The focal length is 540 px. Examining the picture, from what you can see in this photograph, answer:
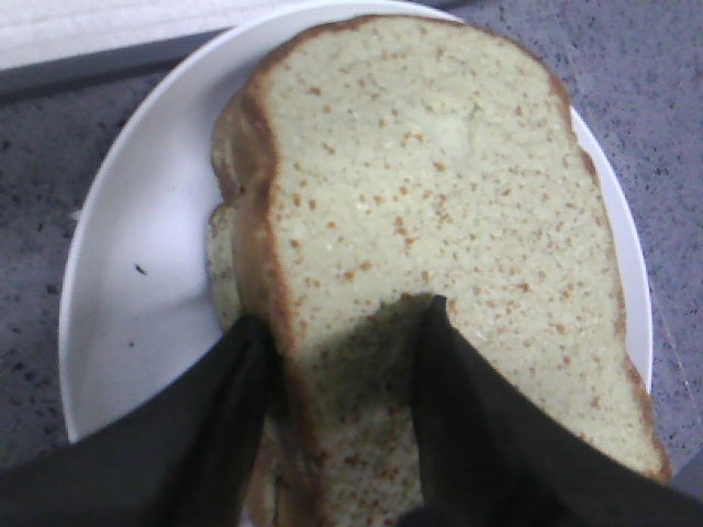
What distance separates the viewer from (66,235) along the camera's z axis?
0.13 meters

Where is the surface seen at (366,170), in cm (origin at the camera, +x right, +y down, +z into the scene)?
(0.3, -1.6, 12.3)

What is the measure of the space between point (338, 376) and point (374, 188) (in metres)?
0.04

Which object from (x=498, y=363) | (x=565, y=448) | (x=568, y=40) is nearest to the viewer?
(x=565, y=448)

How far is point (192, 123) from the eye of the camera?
0.431 ft

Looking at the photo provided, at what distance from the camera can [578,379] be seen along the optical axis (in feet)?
0.47

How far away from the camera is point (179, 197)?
0.441 ft

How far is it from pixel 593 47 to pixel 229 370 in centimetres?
20.1

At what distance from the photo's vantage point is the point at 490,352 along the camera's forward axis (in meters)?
0.13

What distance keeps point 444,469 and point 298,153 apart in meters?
0.07

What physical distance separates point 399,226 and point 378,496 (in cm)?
6.0

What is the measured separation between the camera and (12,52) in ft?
0.40

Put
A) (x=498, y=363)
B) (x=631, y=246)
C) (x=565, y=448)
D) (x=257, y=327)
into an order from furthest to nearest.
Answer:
(x=631, y=246)
(x=498, y=363)
(x=257, y=327)
(x=565, y=448)

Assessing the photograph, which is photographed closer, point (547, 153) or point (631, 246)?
point (547, 153)

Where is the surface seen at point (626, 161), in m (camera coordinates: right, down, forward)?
(0.112, -0.032, 0.222)

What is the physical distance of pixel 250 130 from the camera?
0.384 feet

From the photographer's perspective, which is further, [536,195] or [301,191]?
[536,195]

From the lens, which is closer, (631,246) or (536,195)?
(536,195)

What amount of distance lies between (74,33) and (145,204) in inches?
1.74

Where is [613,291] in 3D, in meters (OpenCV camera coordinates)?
(0.074, 0.015, 0.154)

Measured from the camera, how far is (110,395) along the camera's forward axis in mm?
121

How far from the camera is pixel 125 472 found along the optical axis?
64mm

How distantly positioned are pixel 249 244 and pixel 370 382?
0.04 metres
